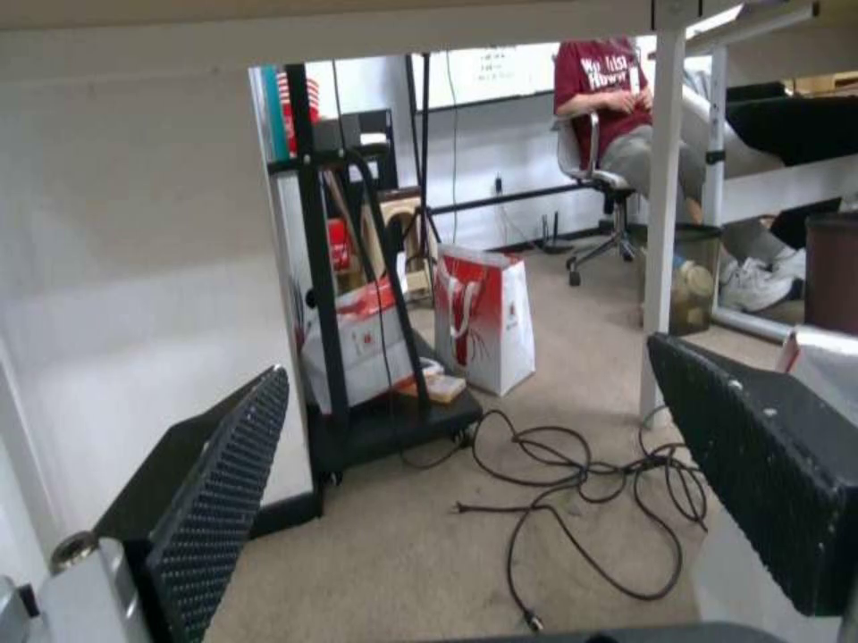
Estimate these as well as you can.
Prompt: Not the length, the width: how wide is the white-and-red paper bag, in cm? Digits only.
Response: 31.3

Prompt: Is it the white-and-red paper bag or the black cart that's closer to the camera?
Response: black cart

